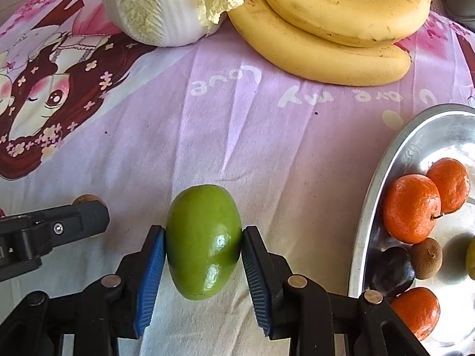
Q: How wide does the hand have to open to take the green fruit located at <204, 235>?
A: Roughly 33 mm.
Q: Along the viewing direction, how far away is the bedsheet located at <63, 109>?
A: About 216 mm from the camera.
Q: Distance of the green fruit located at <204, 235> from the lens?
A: Approximately 104 mm.
